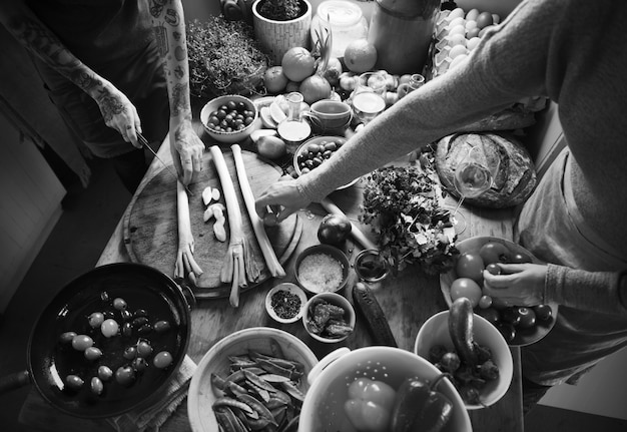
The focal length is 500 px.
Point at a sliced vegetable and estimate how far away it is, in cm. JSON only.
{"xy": [238, 242], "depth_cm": 109.4}
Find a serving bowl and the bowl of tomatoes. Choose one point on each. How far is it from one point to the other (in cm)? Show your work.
Serving bowl: pixel (492, 311), depth ~ 98.6 cm
Bowl of tomatoes: pixel (494, 308), depth ~ 99.3 cm
Gap across the image ~ 0.8 cm
Depth gap = 99.3 - 98.6 = 0.7 cm
Straight-line distance = sqrt(gap across the image**2 + depth gap**2) = sqrt(0.8**2 + 0.7**2) = 1.1 cm
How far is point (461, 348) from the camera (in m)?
0.87
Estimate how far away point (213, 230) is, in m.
1.15
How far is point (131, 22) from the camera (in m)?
1.28
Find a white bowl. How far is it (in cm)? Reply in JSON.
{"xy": [482, 338], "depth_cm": 90.2}
